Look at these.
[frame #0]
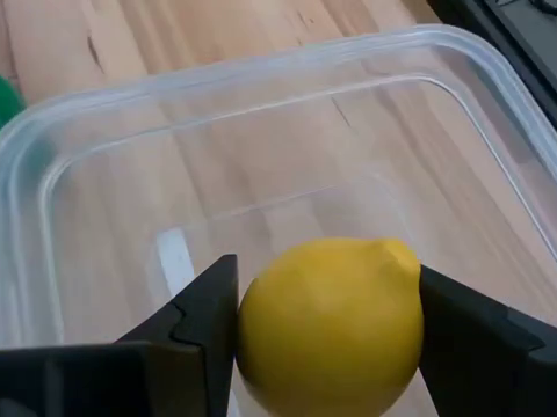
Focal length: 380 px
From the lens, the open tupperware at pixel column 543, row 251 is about 18.4 centimeters away.
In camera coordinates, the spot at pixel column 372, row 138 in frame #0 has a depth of 20.0 centimeters.
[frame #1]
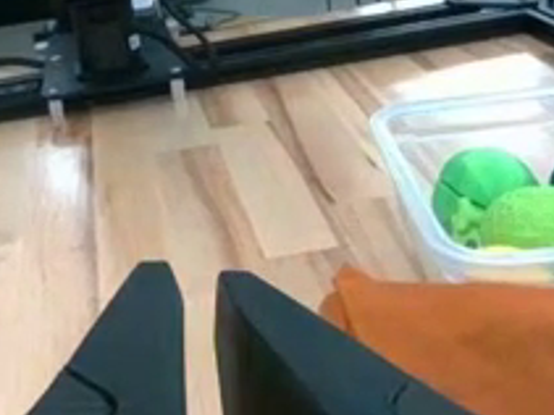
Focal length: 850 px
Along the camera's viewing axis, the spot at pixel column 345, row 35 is 81.9 centimeters out.
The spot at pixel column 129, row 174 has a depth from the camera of 60.0 centimeters.
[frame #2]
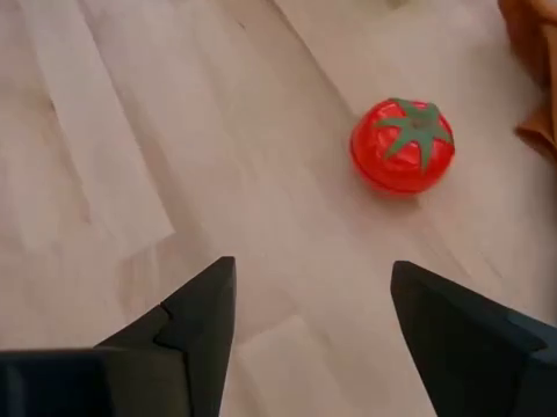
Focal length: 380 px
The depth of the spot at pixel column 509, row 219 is 21.8 centimeters.
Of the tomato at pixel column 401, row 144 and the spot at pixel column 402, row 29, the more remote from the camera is the spot at pixel column 402, row 29.
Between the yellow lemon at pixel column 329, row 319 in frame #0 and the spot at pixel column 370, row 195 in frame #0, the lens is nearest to the yellow lemon at pixel column 329, row 319 in frame #0.
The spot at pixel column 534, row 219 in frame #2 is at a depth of 21.7 centimeters.
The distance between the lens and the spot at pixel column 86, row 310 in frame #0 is 15.5 centimeters.
